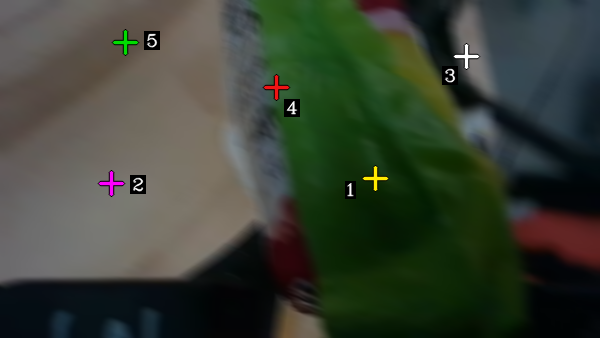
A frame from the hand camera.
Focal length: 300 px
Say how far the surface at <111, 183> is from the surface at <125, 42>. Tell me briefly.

~3.8 inches

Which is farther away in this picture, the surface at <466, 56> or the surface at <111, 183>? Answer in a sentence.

The surface at <466, 56> is farther.

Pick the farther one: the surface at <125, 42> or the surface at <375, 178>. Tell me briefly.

Farther: the surface at <125, 42>

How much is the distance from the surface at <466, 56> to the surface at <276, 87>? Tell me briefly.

Around 18.4 inches.

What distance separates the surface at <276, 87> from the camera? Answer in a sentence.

It's 2.5 inches away.

